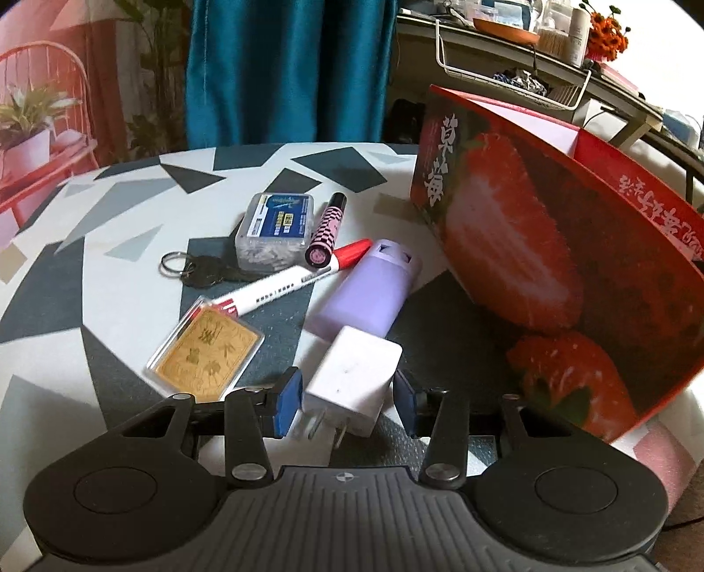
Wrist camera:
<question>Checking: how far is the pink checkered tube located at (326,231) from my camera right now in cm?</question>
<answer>22.2 cm</answer>
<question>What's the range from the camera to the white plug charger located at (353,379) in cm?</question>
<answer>14.0 cm</answer>
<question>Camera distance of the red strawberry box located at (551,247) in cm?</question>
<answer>14.3 cm</answer>
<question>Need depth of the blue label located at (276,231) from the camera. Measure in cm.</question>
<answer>22.2 cm</answer>
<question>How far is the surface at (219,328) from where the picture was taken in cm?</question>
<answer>17.1 cm</answer>
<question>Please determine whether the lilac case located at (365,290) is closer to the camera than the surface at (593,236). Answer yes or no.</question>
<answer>no</answer>
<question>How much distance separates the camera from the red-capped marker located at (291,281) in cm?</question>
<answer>20.8 cm</answer>
